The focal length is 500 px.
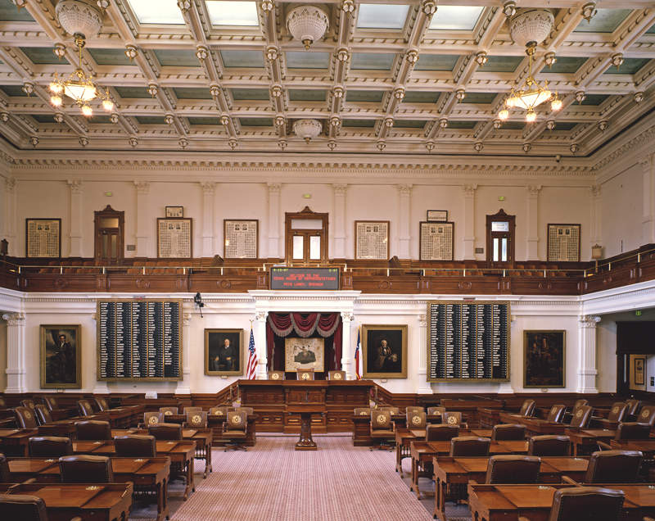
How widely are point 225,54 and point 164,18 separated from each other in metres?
1.84

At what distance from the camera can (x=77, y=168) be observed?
18.2 m

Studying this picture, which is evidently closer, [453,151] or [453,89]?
[453,89]

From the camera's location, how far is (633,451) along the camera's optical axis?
17.5ft

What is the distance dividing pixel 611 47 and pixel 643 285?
18.6 ft

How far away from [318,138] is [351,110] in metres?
2.49

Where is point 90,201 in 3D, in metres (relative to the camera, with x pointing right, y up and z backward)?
(-8.61, 2.16, -18.22)

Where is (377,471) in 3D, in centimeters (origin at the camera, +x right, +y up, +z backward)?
(87, -364, -866)

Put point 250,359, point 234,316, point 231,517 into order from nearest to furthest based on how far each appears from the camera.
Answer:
1. point 231,517
2. point 250,359
3. point 234,316

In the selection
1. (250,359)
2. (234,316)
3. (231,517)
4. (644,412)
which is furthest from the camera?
(234,316)

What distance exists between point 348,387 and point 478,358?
16.4 feet

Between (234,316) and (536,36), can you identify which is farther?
(234,316)

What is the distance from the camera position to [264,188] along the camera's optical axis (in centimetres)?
1852

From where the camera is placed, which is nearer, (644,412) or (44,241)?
(644,412)

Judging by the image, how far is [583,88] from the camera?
1346 centimetres

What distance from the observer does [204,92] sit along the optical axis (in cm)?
1491

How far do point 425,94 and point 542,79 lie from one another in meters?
3.22

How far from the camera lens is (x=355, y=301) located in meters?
15.3

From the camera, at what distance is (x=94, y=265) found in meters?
17.8

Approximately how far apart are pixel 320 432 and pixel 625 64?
39.5 ft

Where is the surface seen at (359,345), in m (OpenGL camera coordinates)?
(0.92, -2.42, -14.30)

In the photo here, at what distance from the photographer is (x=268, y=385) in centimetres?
1212

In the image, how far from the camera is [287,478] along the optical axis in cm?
814
